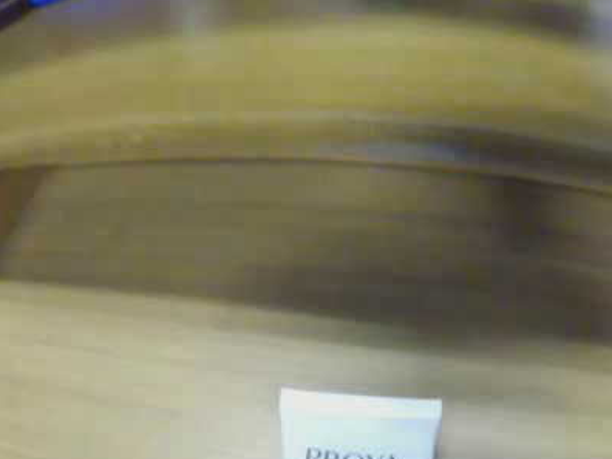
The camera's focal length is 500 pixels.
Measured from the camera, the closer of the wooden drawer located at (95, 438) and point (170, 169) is the wooden drawer located at (95, 438).
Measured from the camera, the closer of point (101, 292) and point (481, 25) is point (481, 25).
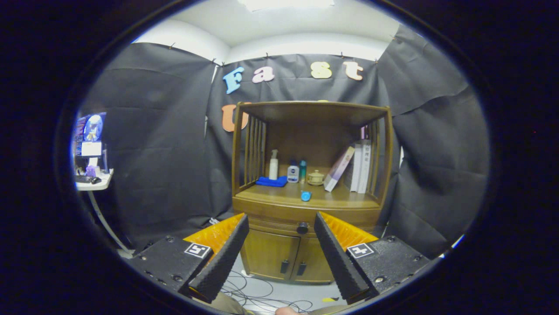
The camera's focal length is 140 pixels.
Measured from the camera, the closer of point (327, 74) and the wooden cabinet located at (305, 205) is the wooden cabinet located at (305, 205).
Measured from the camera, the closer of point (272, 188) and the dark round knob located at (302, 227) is the dark round knob located at (302, 227).
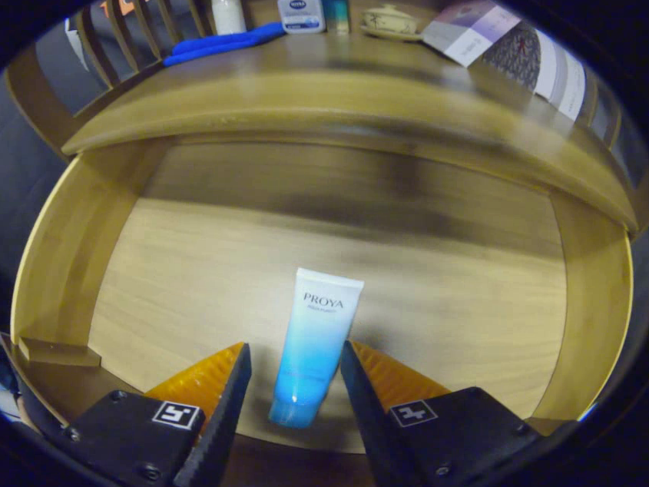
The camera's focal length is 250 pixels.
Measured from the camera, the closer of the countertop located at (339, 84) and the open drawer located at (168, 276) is the countertop.
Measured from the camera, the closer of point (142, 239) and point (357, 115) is point (357, 115).
